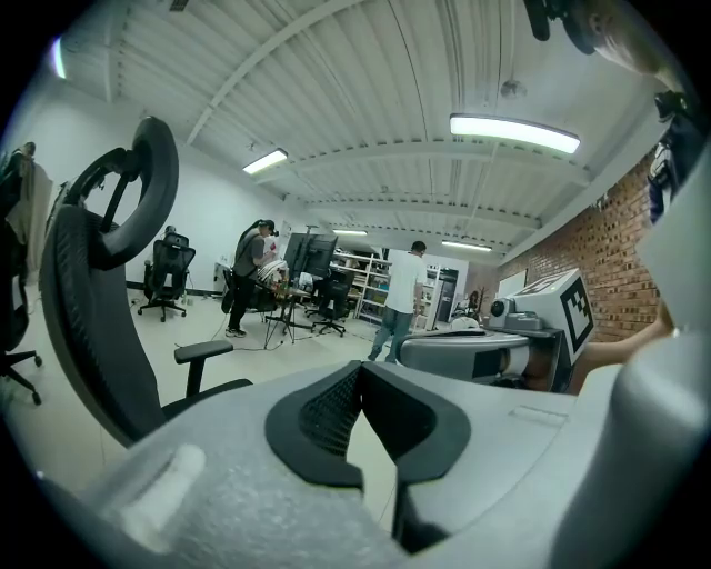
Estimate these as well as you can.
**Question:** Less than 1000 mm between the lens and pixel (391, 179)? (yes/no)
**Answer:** no

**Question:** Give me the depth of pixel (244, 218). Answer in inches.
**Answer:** I'd say 123.2 in.

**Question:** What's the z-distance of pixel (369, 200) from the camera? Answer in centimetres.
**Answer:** That's 347.2 cm.

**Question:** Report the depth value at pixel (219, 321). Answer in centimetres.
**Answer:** Estimated at 193.7 cm.

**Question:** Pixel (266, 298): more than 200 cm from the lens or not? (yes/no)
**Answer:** yes

